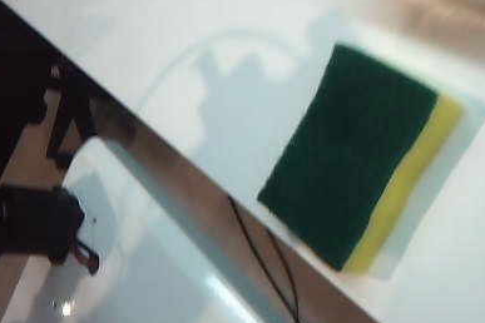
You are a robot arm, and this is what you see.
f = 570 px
Q1. For my lab report, what is the width of the sponge seen at [372, 128]?
A: 12.5 cm
B: 4.0 cm
C: 22.0 cm
D: 7.1 cm
A1. D

